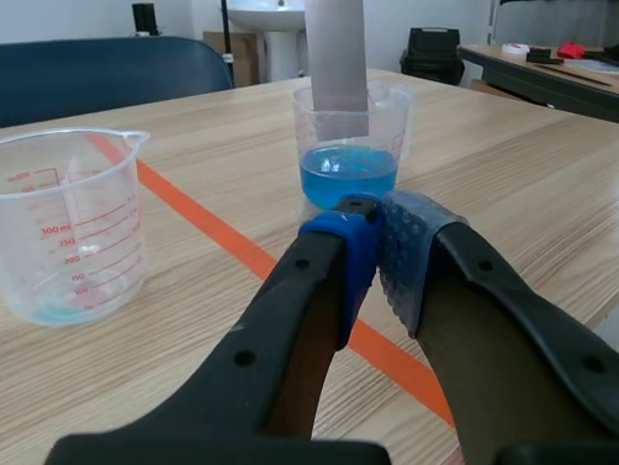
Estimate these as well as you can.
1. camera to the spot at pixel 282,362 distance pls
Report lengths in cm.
6.9 centimeters
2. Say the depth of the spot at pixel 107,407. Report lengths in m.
0.224 meters
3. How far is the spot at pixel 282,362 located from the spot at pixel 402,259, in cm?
5.6 centimeters
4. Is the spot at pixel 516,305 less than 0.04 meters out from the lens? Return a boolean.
false
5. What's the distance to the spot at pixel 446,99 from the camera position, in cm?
71.6 centimeters
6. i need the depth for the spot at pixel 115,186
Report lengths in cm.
24.4 centimeters
